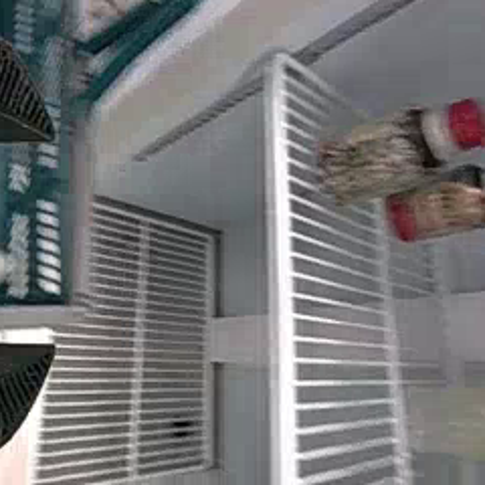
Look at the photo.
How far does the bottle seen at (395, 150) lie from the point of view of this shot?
~33.9 cm
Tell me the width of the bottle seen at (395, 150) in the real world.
~5.7 cm
